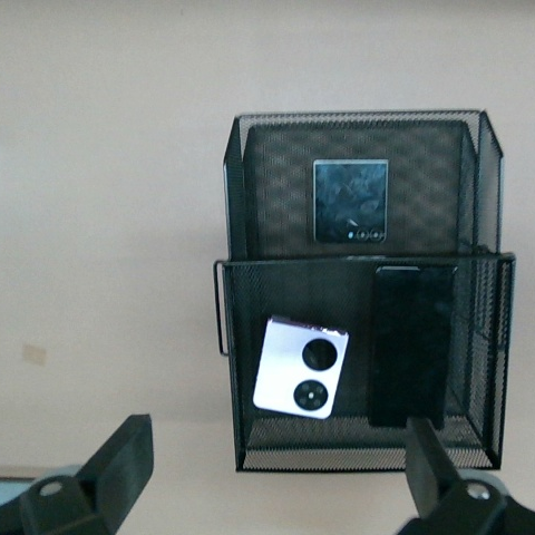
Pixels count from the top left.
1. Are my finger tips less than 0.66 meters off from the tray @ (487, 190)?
Yes.
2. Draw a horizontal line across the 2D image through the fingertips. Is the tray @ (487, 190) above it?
Yes.
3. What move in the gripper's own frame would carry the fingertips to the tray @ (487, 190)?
0.180 meters to the right, 0.106 meters up, 0.257 meters forward.
